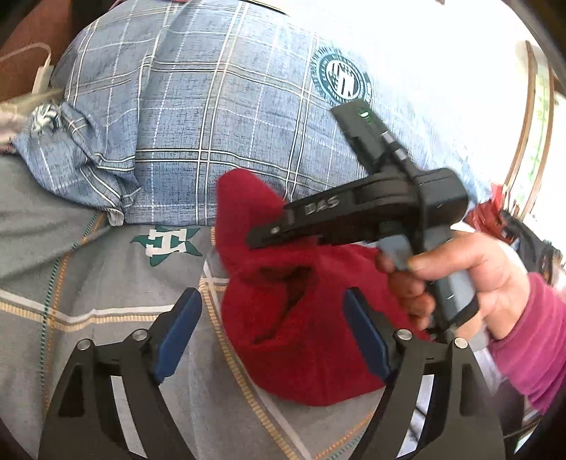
In the depth comparison of the grey bedsheet near (88, 283) and the blue plaid pillow near (212, 117), the closer one is the grey bedsheet.
In the depth comparison of the spot at pixel (194, 309) and the spot at pixel (134, 171), the closer one is the spot at pixel (194, 309).
In the depth comparison of the spot at pixel (128, 130) and the spot at pixel (148, 168), the closer one is the spot at pixel (128, 130).
In the depth comparison of the spot at pixel (128, 328) and the spot at pixel (200, 217), the closer one is the spot at pixel (128, 328).
The spot at pixel (294, 130) sits 0.330 metres from the camera.
